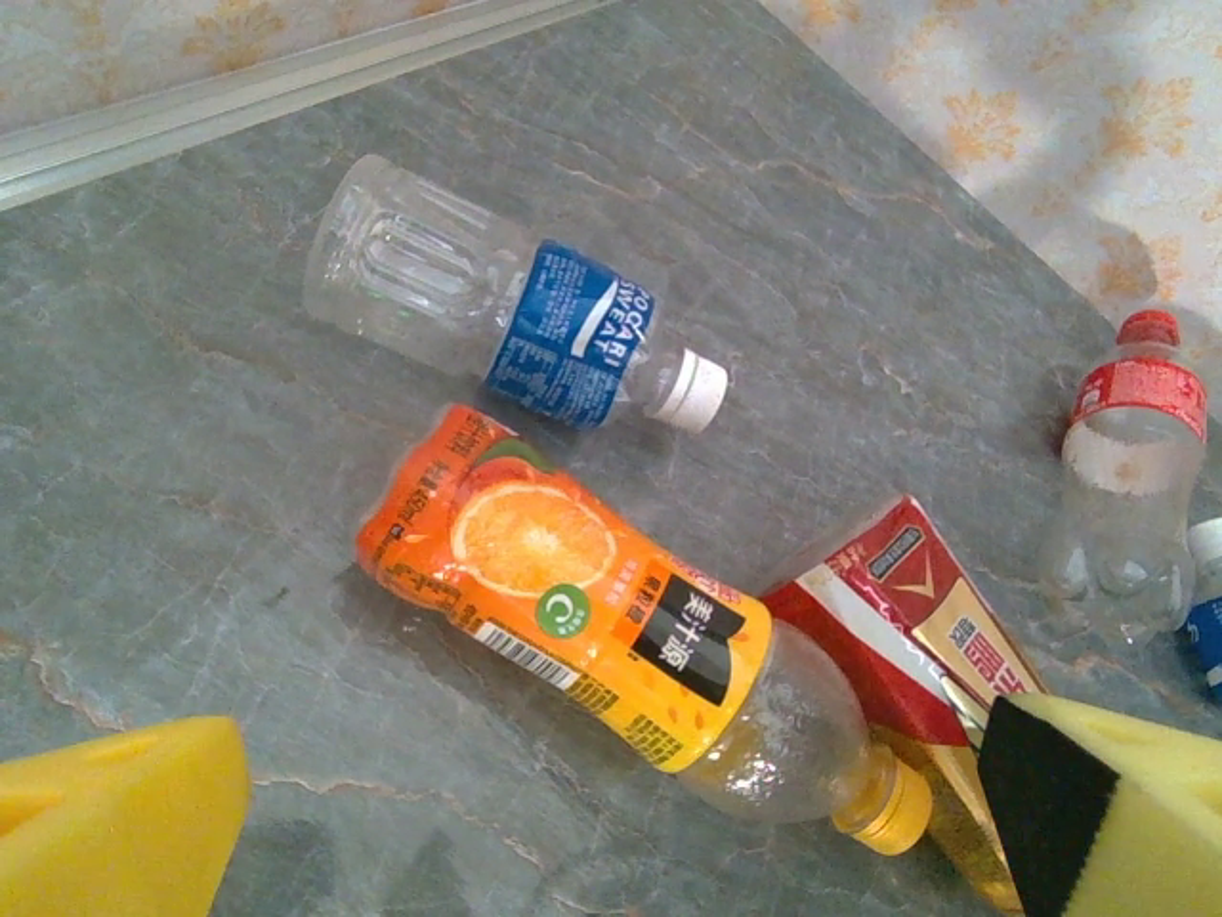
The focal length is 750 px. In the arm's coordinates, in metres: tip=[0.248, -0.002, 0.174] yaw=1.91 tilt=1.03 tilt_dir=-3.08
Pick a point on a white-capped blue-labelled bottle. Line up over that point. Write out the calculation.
White-capped blue-labelled bottle: pixel (413, 268)
Going straight down, the gripper lands at: (396, 823)
Gap right in the image: about -0.024 m, ignoring height (the point only appears right of the landing spot because of the viewpoint)
Gap up in the image: about 0.169 m
Image right, in the arm's axes = (cos(yaw), sin(yaw)) = (cos(1.91), sin(1.91)) = (-0.333, 0.943)
Image up, in the arm's axes = (-sin(yaw), cos(yaw)) = (-0.943, -0.333)
Move = gap right * image right + gap up * image up = -0.024 * (-0.333, 0.943) + 0.169 * (-0.943, -0.333) = (-0.151, -0.079) m
Goal = tip + move = (0.248, -0.002) + (-0.151, -0.079) = (0.097, -0.081) m
Length of the move = sqrt((-0.151)^2 + (-0.079)^2) = 0.170 m
Lined up already (within 0.02 m)? 0.170 >= 0.02, so no
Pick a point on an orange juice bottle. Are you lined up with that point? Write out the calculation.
Orange juice bottle: pixel (485, 535)
Going straight down, the gripper lands at: (396, 823)
Gap right in the image: about 0.007 m
Gap up in the image: about 0.072 m
Image right, in the arm's axes = (cos(yaw), sin(yaw)) = (cos(1.91), sin(1.91)) = (-0.333, 0.943)
Image up, in the arm's axes = (-sin(yaw), cos(yaw)) = (-0.943, -0.333)
Move = gap right * image right + gap up * image up = 0.007 * (-0.333, 0.943) + 0.072 * (-0.943, -0.333) = (-0.070, -0.017) m
Goal = tip + move = (0.248, -0.002) + (-0.070, -0.017) = (0.178, -0.019) m
Length of the move = sqrt((-0.070)^2 + (-0.017)^2) = 0.072 m
Lined up (within 0.02 m)? 0.072 >= 0.02, so no
